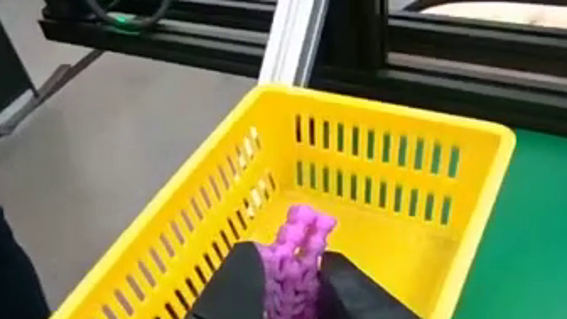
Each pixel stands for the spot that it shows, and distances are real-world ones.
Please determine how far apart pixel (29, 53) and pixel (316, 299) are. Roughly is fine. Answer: About 212 cm.
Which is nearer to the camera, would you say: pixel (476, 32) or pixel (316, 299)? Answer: Pixel (316, 299), it seems.
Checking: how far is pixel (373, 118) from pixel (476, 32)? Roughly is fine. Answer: Approximately 13 cm.
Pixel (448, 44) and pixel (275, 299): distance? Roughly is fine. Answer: Roughly 26 cm in a straight line.
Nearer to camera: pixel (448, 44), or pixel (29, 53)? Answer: The nearer one is pixel (448, 44).
